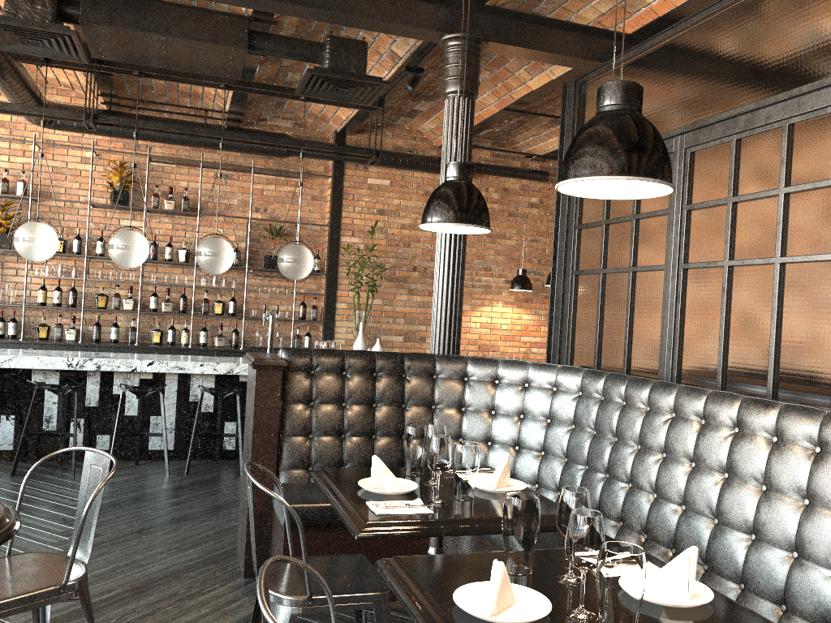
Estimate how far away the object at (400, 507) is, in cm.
252.3
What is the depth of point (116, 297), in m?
7.931
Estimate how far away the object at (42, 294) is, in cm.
775.0
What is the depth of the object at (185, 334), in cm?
820.2
